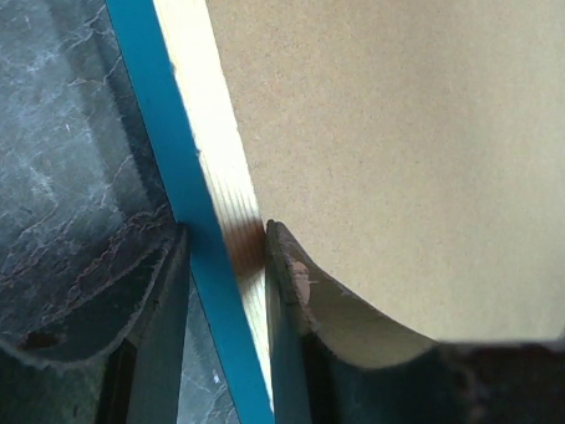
**Question:** How far in front of the end effector tip, along its axis, is the blue-edged wooden rail at (x=191, y=80), in meters? No need to be exact.
**Answer:** roughly 0.02 meters

